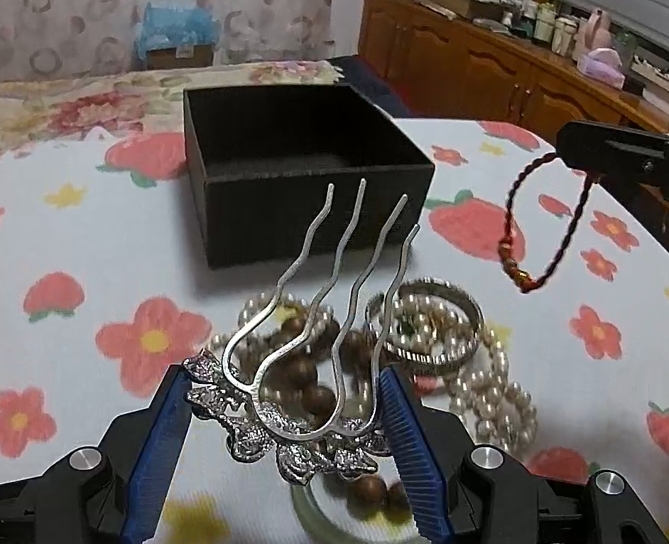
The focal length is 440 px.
Depth-wise, which is further back, pixel (527, 299) or pixel (89, 109)?
(A) pixel (89, 109) (B) pixel (527, 299)
(A) pixel (89, 109)
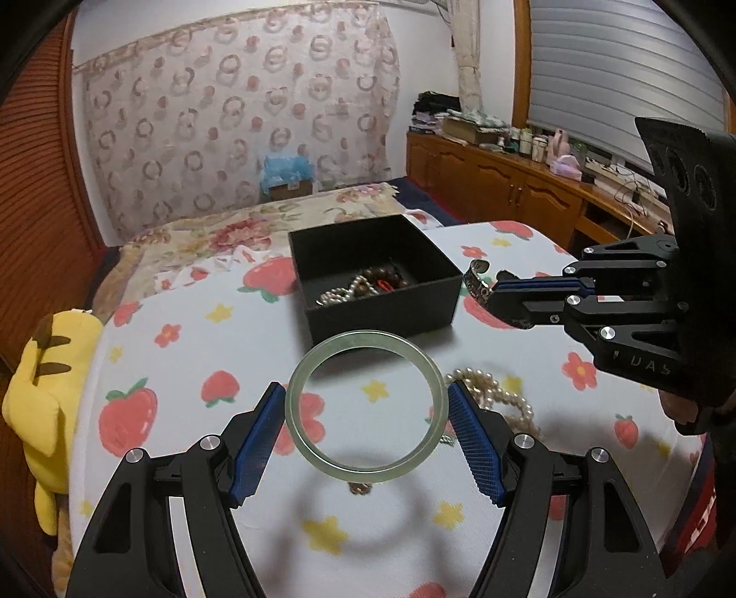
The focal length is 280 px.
Depth-wise, which is further back, pixel (409, 500) or pixel (382, 284)?
(A) pixel (382, 284) (B) pixel (409, 500)
(A) pixel (382, 284)
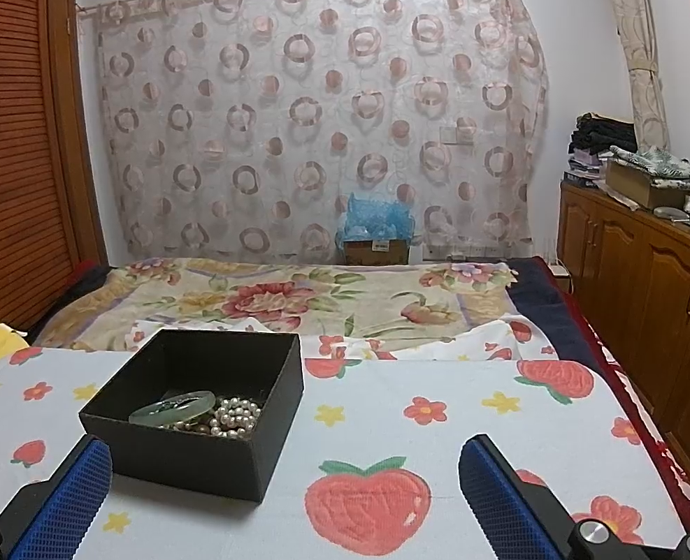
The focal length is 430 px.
Depth-wise, which is further back, pixel (245, 165) or pixel (300, 376)?
(A) pixel (245, 165) (B) pixel (300, 376)
(A) pixel (245, 165)
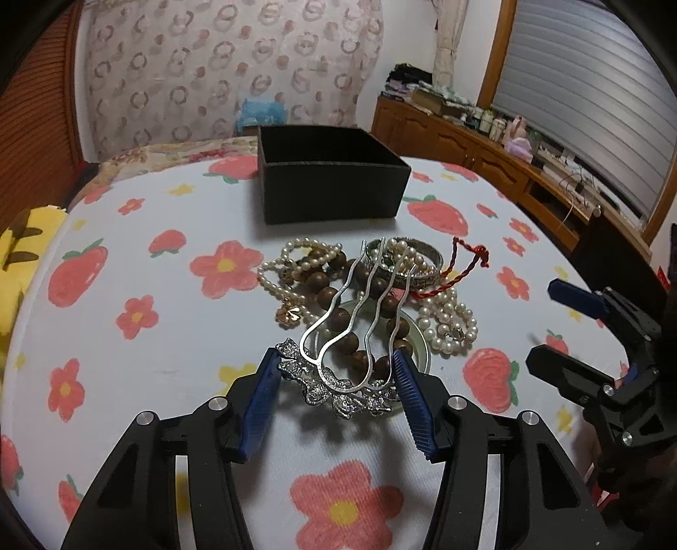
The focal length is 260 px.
Depth-wise, which is further back, pixel (147, 264) or pixel (211, 216)?
(A) pixel (211, 216) (B) pixel (147, 264)
(A) pixel (211, 216)
